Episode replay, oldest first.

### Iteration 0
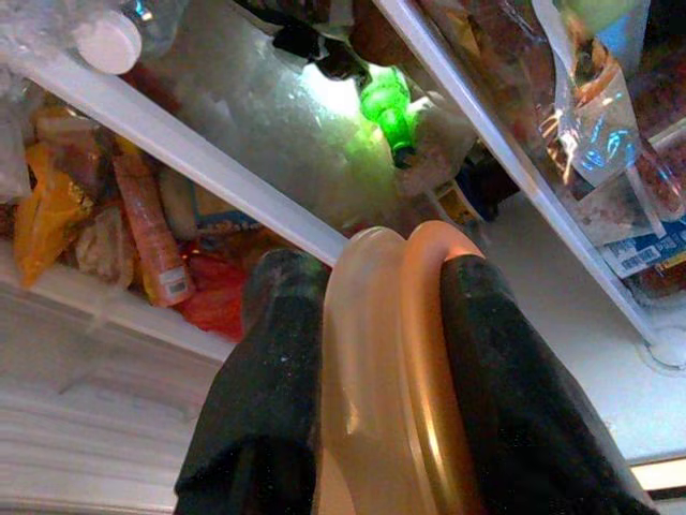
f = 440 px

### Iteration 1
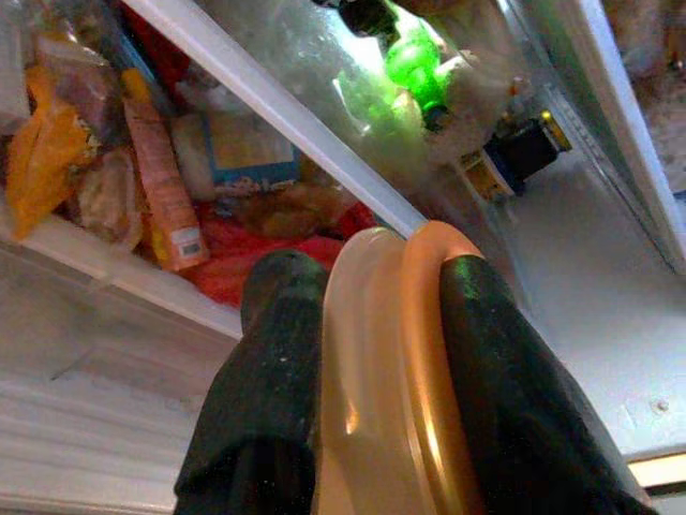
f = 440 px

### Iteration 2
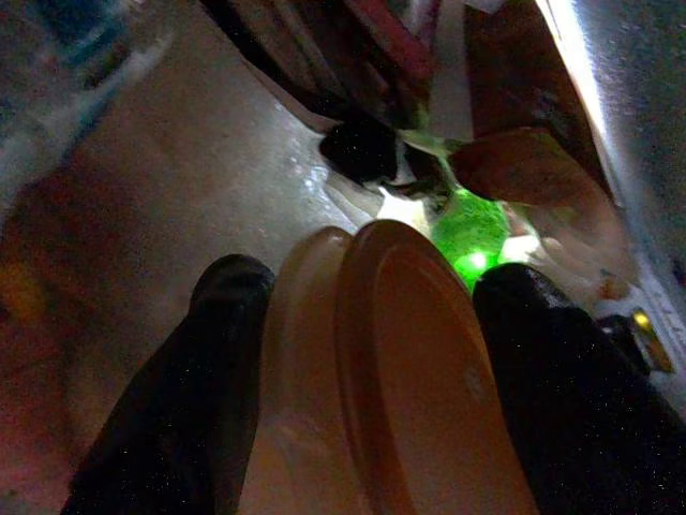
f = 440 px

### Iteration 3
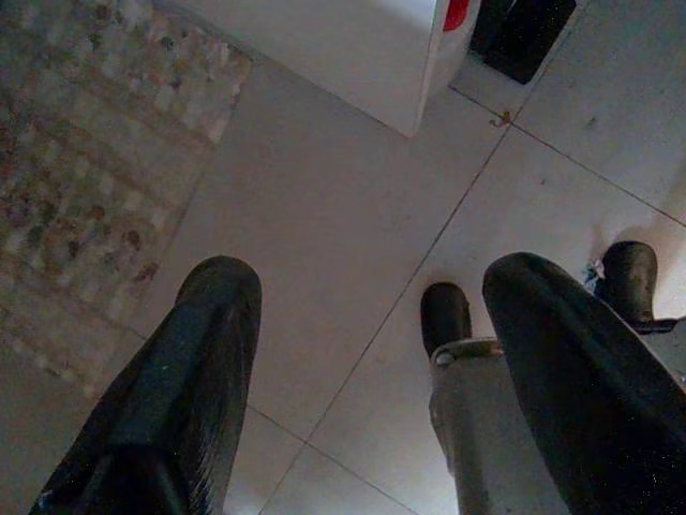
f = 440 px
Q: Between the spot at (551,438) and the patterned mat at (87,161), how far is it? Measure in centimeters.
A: Roughly 76.3 centimetres
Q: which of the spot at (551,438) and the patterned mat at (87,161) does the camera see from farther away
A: The patterned mat at (87,161)
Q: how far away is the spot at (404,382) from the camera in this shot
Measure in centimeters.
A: Roughly 64.9 centimetres
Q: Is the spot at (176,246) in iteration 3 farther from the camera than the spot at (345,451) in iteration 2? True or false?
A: True
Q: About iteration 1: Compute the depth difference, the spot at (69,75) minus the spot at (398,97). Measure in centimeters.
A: Roughly -19.9 centimetres
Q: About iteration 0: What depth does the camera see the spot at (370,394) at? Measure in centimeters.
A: Roughly 7.1 centimetres
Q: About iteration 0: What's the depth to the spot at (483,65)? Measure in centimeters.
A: Roughly 21.5 centimetres
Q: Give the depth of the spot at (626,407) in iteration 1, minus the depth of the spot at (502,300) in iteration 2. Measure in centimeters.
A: 35.6 centimetres
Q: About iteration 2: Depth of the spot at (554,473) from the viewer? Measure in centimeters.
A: Roughly 6.7 centimetres
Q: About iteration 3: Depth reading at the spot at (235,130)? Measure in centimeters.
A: Roughly 63.9 centimetres
